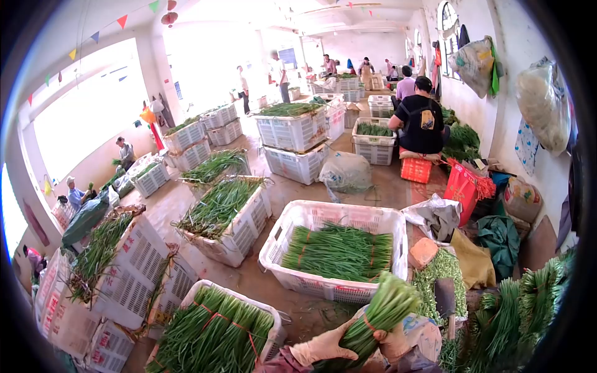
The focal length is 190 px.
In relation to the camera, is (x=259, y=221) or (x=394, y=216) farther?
(x=259, y=221)

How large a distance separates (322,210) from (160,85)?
4465mm

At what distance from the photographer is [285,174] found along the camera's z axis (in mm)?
2015

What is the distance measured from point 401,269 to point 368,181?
112.3cm

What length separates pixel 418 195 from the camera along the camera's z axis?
150.8 centimetres

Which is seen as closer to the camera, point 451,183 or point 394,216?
point 394,216

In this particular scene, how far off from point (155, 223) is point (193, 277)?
128.4 centimetres

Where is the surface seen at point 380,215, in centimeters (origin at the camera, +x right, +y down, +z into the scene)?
(49.8, 15.6, 99.9)

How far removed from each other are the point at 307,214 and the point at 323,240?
0.667 ft

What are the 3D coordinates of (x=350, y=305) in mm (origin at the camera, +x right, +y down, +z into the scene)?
(318, 650, 876)

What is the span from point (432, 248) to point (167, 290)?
1.434m

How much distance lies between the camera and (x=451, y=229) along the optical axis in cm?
97.8

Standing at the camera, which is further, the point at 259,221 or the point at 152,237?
the point at 259,221

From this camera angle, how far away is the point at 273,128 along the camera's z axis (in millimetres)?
1731

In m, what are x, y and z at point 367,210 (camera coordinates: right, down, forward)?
(0.414, 0.120, 1.006)

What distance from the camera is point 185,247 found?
4.772 feet

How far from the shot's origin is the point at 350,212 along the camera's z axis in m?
1.054

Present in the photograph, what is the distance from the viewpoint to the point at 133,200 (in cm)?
251.0

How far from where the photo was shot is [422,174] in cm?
158.8

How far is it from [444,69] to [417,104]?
320.9cm

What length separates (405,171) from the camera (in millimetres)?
1673
